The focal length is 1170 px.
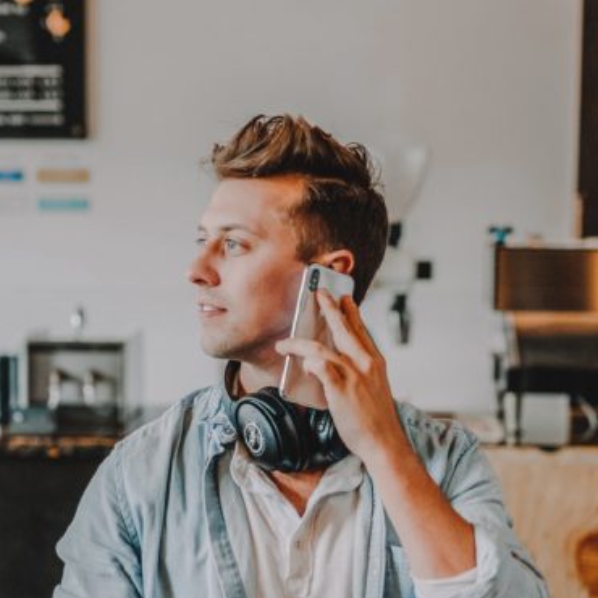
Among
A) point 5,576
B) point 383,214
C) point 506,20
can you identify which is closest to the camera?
point 383,214

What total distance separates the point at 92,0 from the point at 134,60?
0.27 m

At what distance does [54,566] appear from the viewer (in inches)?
116

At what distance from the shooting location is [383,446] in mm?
1335

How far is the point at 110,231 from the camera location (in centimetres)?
436

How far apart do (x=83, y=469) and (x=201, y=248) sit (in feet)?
5.01

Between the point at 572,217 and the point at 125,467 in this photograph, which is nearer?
the point at 125,467

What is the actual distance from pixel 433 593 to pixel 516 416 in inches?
72.2

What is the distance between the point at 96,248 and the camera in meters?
4.36

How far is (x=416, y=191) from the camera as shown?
3549mm

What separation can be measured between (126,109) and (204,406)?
2.90m

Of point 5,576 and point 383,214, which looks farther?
point 5,576

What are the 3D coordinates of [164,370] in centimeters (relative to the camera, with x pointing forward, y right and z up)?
(435, -50, -27)

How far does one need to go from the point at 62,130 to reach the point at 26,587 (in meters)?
1.92

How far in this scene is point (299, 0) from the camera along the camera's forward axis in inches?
169

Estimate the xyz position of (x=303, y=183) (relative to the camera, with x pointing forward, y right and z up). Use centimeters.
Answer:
(160, 0, 16)

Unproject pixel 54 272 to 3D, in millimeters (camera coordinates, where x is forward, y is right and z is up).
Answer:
(4374, -922, 101)

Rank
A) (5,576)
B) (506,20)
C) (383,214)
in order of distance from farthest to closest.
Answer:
(506,20)
(5,576)
(383,214)

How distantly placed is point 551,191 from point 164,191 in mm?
1403

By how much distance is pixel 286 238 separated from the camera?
1.59 metres

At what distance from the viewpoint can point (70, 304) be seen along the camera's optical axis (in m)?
4.35

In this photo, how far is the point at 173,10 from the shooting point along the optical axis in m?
4.31

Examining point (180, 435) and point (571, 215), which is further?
point (571, 215)
